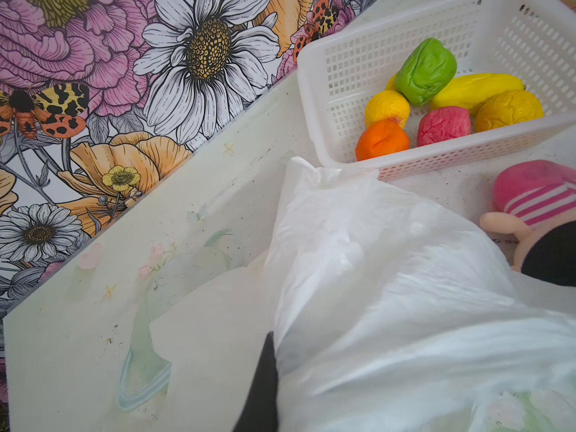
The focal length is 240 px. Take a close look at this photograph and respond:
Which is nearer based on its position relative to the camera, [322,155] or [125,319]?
[322,155]

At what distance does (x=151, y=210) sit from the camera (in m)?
0.481

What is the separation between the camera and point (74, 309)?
427 millimetres

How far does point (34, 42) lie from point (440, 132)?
1.806 ft

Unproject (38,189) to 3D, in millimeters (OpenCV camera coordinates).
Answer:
(-426, -43, 399)

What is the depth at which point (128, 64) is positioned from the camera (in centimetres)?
37.6

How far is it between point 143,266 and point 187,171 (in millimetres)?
192

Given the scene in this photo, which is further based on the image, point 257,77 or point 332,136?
point 257,77

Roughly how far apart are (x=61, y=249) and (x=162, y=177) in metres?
0.240

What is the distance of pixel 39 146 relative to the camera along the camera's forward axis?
365 mm

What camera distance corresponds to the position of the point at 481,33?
1.347 feet

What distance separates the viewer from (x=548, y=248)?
0.258 meters

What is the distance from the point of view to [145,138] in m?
0.463

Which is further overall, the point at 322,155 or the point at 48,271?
the point at 48,271

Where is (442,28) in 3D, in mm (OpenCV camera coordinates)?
(258, -293, 403)

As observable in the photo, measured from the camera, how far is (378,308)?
8.1cm

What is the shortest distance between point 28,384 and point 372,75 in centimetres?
76.5

